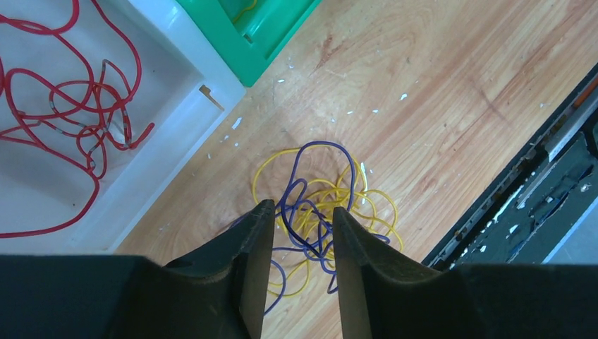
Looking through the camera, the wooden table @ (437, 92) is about twenty-four centimetres away.
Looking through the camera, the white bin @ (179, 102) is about thirteen centimetres away.
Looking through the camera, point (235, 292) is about seven centimetres away.
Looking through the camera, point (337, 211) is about fourteen centimetres away.
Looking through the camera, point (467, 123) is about twenty-six centimetres away.
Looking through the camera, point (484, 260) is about thirty-two centimetres away.
